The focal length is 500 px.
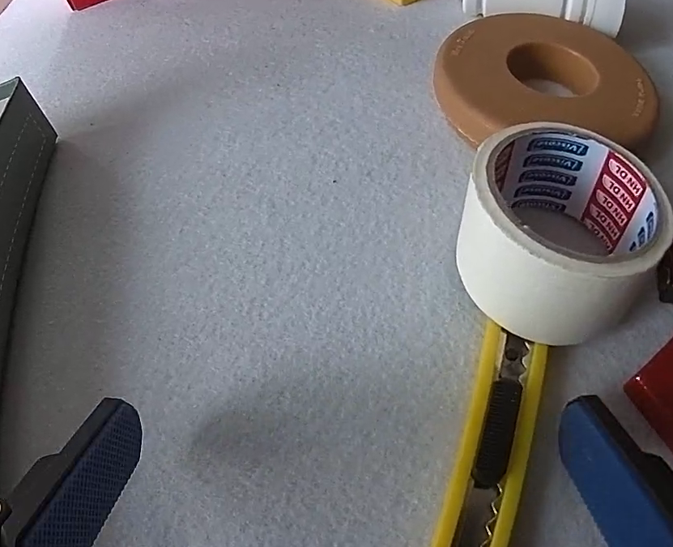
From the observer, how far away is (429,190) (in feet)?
0.488

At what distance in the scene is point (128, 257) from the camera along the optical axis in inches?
5.89

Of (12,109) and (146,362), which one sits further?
(12,109)

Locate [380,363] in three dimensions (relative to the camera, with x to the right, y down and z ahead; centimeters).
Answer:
(1.1, 2.3, 12.3)

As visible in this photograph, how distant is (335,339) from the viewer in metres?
0.128

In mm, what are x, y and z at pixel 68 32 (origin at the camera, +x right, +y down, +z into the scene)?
(-164, -144, 245)

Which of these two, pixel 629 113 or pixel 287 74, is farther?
pixel 287 74

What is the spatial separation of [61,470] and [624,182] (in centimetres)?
14.4

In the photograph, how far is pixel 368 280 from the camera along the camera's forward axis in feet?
0.445

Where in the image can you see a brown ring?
[547, 89]

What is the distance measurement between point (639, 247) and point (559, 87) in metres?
0.089

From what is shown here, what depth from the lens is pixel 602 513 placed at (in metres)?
0.080

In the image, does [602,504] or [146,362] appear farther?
[146,362]

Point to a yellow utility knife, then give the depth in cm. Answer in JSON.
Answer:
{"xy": [474, 519], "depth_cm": 10.1}

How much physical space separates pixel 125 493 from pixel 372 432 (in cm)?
6.6

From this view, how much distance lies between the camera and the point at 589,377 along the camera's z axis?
0.373ft

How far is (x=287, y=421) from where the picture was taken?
0.389ft

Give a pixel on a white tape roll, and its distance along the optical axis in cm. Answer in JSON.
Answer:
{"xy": [555, 251], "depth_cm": 9.5}

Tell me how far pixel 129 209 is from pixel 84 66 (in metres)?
0.118

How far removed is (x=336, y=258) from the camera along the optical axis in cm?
14.0
